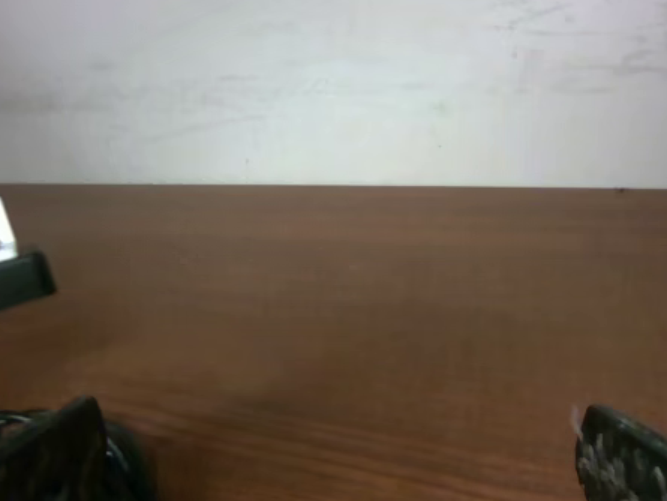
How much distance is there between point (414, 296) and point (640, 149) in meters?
0.335

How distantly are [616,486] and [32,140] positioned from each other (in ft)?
2.931

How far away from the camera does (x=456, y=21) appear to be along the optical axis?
52.5 centimetres

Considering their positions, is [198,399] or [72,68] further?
[72,68]

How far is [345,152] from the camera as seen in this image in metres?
0.636

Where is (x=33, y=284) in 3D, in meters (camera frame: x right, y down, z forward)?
(-0.151, 0.017, 0.248)

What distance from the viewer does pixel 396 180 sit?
0.637 m

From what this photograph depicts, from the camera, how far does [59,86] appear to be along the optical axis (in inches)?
27.90

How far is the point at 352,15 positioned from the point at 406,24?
0.063 meters

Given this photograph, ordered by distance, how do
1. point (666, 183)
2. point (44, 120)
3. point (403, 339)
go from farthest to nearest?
point (44, 120)
point (666, 183)
point (403, 339)

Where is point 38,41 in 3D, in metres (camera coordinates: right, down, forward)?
(-0.411, -0.291, 0.680)

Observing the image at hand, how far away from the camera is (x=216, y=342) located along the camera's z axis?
398mm

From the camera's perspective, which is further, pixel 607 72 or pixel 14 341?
pixel 607 72

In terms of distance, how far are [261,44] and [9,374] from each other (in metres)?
0.441

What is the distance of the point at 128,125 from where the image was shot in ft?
2.322

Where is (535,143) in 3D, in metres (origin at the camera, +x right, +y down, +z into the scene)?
(0.238, -0.126, 0.565)

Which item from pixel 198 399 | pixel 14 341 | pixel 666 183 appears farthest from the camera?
pixel 666 183

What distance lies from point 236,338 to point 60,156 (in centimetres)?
55.6

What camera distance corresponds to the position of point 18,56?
0.702 m

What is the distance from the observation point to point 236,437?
31.3 centimetres

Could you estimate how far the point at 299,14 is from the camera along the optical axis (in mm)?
567

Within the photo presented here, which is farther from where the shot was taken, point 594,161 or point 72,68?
point 72,68

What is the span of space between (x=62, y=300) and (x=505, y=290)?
16.55 inches
